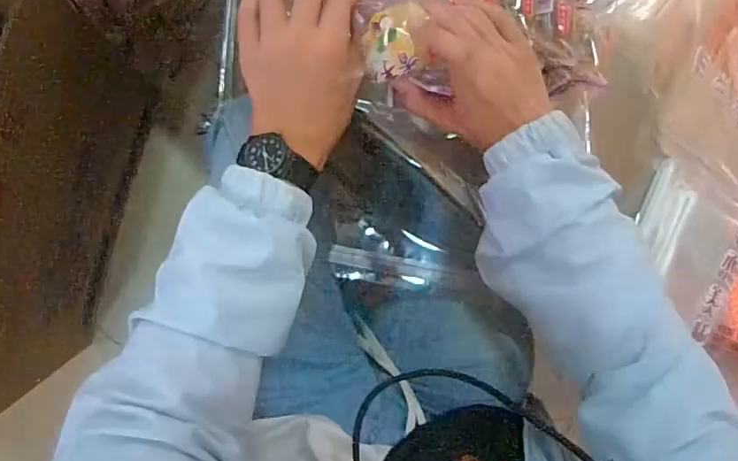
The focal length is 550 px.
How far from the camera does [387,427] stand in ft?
1.57

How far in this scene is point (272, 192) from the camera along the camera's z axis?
1.175 ft

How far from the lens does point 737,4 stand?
0.51 m

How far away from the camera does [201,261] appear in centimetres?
34.3

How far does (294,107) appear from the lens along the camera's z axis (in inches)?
14.66

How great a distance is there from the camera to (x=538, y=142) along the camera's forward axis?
0.38m

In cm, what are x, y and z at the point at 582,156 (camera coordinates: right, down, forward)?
(15.7, -5.1, 37.7)

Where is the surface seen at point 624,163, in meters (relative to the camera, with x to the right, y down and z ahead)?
(0.258, -0.061, 0.506)

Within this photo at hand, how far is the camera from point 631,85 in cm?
49.5

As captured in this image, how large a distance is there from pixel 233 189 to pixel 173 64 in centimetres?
76.8

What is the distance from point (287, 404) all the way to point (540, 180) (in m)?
0.30

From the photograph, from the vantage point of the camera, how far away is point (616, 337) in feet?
1.16

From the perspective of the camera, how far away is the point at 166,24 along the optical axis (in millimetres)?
989

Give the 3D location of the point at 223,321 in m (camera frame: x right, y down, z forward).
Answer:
(-0.092, 0.060, 0.334)
